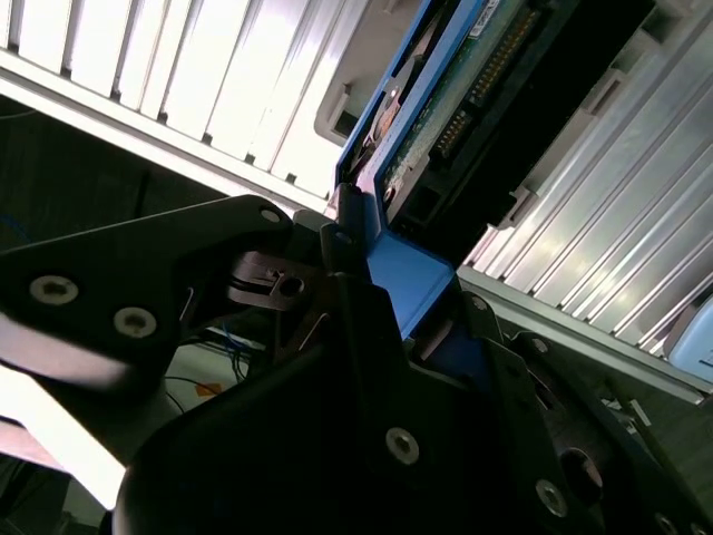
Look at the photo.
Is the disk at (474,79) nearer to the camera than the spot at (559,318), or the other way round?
The disk at (474,79) is nearer the lens.
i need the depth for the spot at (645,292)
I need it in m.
Maybe 0.471 m.
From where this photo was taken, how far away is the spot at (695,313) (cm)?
44.7 cm, roughly.
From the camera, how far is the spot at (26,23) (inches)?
13.3 in.
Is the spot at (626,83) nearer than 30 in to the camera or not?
Yes
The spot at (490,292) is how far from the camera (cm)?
Close to 46.7 cm.
